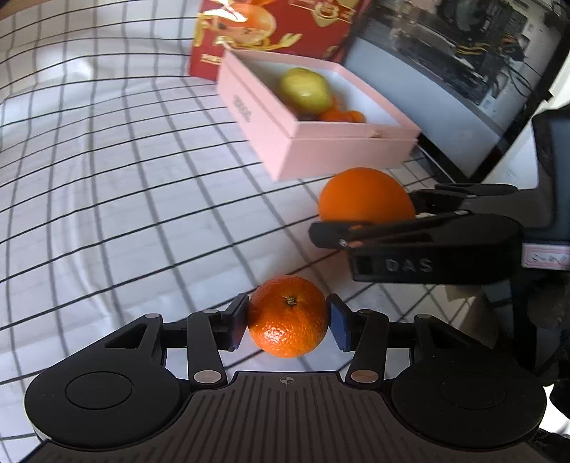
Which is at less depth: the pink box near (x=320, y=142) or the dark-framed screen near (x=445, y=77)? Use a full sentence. The pink box near (x=320, y=142) and the dark-framed screen near (x=445, y=77) differ in depth, and the closer of them is the pink box.
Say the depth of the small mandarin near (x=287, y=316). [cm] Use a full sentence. Looking through the camera, the small mandarin near (x=287, y=316) is about 12.1 cm away.
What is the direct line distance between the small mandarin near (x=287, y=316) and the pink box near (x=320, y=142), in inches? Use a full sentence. In the real scene, the small mandarin near (x=287, y=316) and the pink box near (x=320, y=142) are separated by 6.5 in, point to point.
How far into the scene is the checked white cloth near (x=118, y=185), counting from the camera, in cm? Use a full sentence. The checked white cloth near (x=118, y=185) is at a depth of 19.6 cm.
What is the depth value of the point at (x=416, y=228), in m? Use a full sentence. The estimated depth of the point at (x=416, y=228) from the camera is 0.110 m.
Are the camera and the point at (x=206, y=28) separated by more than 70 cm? no
